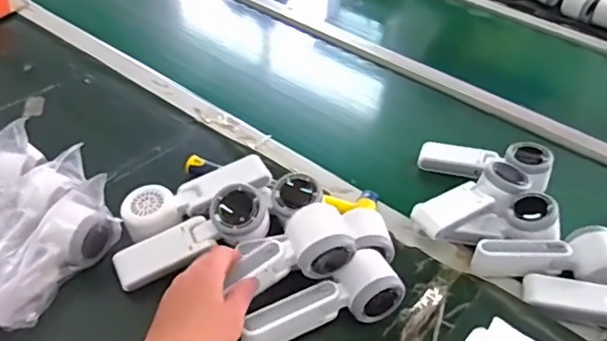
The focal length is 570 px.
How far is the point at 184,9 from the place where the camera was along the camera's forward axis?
2.047m

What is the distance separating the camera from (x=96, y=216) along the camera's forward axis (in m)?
0.602

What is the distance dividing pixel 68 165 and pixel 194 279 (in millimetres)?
252

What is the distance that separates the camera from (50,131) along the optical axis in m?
0.819

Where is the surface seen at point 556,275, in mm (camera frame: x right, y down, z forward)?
(282, 117, 635)

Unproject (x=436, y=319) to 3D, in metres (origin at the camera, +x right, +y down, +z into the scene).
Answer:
(0.136, 0.152, 0.583)

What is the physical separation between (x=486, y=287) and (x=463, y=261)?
5.0cm

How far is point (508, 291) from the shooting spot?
620 millimetres

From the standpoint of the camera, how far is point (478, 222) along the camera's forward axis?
677 mm

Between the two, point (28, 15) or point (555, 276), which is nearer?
point (555, 276)

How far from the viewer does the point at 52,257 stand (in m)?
0.577

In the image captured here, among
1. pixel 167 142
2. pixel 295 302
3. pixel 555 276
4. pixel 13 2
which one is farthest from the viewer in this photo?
pixel 13 2

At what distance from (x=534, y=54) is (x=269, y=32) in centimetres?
124.3

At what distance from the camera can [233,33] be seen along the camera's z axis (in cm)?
215.7

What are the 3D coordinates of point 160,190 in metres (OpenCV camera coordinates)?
(-0.160, 0.023, 0.639)

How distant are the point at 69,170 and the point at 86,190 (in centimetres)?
7.1

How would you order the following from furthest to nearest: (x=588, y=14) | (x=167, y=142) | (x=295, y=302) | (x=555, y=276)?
(x=588, y=14) > (x=167, y=142) > (x=555, y=276) > (x=295, y=302)

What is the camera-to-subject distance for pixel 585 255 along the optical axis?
2.038 feet

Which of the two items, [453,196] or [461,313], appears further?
[453,196]

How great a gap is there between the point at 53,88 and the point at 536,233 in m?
0.718

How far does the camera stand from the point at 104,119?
84.5 centimetres

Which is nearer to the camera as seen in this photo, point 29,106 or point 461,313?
point 461,313

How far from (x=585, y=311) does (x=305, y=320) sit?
11.23 inches
